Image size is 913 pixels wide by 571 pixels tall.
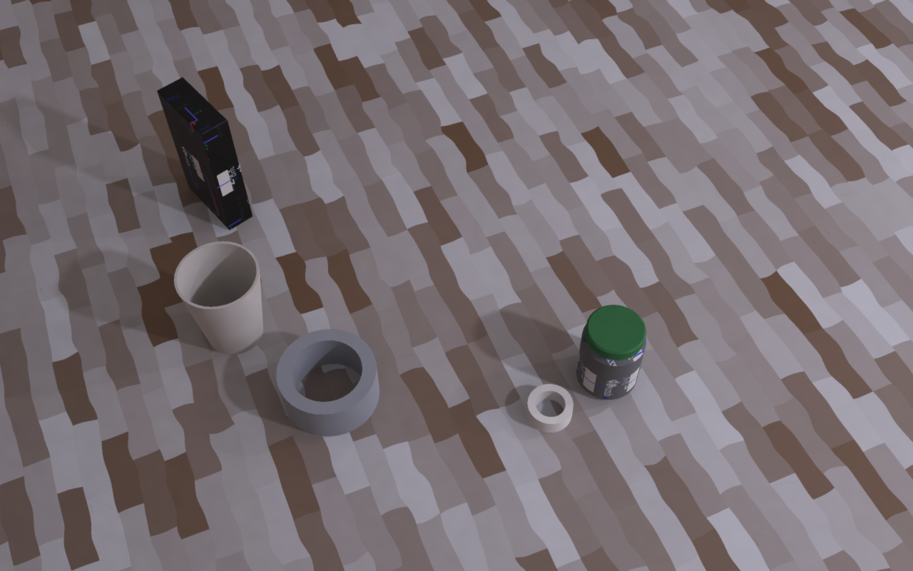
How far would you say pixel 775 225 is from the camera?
1.242 m

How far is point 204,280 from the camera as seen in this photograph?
1119 millimetres

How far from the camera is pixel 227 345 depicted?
1115mm

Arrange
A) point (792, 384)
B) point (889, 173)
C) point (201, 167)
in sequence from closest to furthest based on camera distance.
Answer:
point (792, 384) < point (201, 167) < point (889, 173)

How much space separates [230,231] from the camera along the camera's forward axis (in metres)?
1.243

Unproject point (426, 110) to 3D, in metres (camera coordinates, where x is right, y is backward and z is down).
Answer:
(-0.040, -1.366, -0.236)

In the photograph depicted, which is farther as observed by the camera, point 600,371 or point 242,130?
point 242,130

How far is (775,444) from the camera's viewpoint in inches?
41.97

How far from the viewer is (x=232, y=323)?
3.531ft

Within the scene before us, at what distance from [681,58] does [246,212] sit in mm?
646

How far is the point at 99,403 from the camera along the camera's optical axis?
1101 mm

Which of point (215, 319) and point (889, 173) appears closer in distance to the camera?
point (215, 319)

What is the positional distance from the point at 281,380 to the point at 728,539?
48.3cm

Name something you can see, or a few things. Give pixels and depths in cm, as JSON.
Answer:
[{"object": "jar", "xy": [611, 352], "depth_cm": 102.4}, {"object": "box", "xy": [206, 152], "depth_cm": 113.2}]

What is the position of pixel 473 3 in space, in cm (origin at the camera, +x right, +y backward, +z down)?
(2.5, -149.9, -41.9)

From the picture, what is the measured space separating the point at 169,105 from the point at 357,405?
40.9 centimetres

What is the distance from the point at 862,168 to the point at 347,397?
0.733m

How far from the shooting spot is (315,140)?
1.334 metres
